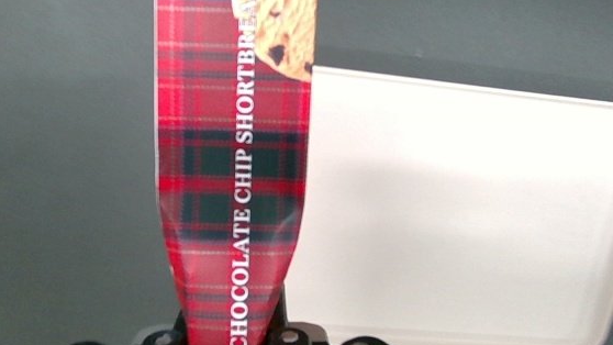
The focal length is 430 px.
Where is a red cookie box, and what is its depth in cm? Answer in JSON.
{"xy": [234, 146], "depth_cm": 11.1}
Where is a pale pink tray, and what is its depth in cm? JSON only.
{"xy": [459, 212], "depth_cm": 40.4}
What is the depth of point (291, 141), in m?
0.111
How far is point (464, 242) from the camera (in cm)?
41.0
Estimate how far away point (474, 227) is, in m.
0.408
